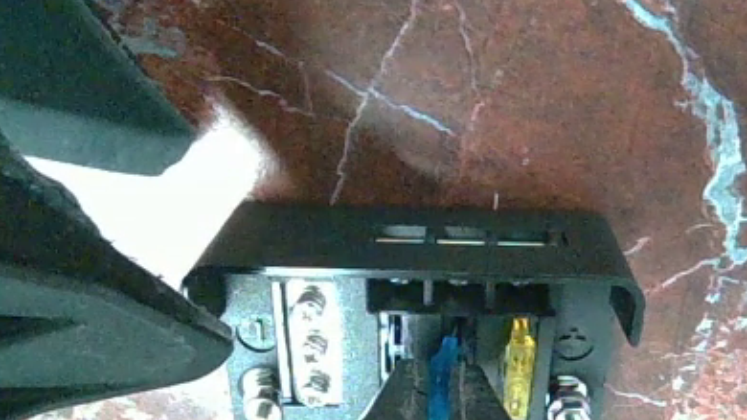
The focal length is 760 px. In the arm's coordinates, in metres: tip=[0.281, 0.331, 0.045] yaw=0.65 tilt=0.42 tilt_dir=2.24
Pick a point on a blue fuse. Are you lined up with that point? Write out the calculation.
Blue fuse: pixel (449, 351)
Going straight down, the gripper lands at: (425, 298)
Gap right in the image: about 0.006 m
Gap up in the image: about 0.003 m
Image right, in the arm's axes = (cos(yaw), sin(yaw)) = (cos(0.65), sin(0.65)) = (0.796, 0.605)
Image up, in the arm's axes = (-sin(yaw), cos(yaw)) = (-0.605, 0.796)
Move = gap right * image right + gap up * image up = 0.006 * (0.796, 0.605) + 0.003 * (-0.605, 0.796) = (0.003, 0.006) m
Goal = tip + move = (0.281, 0.331) + (0.003, 0.006) = (0.284, 0.337) m
Length of the move = sqrt(0.003^2 + 0.006^2) = 0.007 m
Lined up (within 0.02 m)? 0.007 < 0.02, so yes
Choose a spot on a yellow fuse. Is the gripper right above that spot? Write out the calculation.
Yellow fuse: pixel (521, 351)
Going straight down, the gripper lands at: (425, 298)
Gap right in the image: about 0.020 m
Gap up in the image: about 0.003 m
Image right, in the arm's axes = (cos(yaw), sin(yaw)) = (cos(0.65), sin(0.65)) = (0.796, 0.605)
Image up, in the arm's axes = (-sin(yaw), cos(yaw)) = (-0.605, 0.796)
Move = gap right * image right + gap up * image up = 0.020 * (0.796, 0.605) + 0.003 * (-0.605, 0.796) = (0.014, 0.014) m
Goal = tip + move = (0.281, 0.331) + (0.014, 0.014) = (0.295, 0.345) m
Length of the move = sqrt(0.014^2 + 0.014^2) = 0.01980 m
Lined up (within 0.02 m)? 0.01980 < 0.02, so yes
